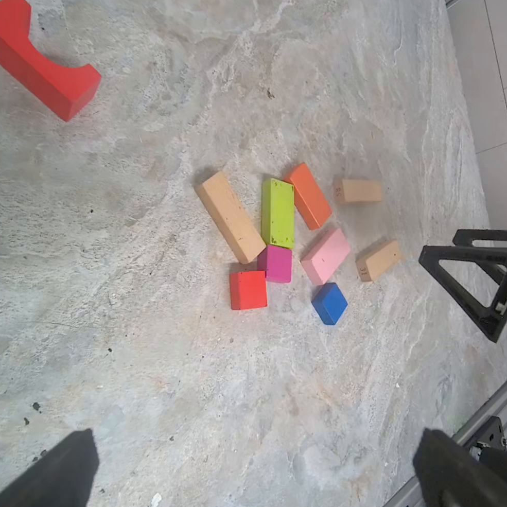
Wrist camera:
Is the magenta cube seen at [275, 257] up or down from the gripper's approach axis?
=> down
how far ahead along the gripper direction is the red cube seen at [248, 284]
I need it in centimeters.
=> 19.1
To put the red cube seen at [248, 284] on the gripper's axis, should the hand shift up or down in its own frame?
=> down
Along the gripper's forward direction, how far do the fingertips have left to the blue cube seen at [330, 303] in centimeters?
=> 23.1
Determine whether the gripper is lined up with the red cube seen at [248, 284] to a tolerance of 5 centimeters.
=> no
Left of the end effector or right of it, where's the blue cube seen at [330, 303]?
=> right
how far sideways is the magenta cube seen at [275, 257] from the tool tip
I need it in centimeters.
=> right by 2.1
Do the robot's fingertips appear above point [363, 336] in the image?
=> no
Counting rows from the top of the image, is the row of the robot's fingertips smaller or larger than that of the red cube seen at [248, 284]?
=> larger
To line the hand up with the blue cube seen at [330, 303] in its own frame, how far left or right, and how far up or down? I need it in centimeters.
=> right by 8.0 / down by 11.7
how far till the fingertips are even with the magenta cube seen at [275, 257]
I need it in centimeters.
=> 22.0
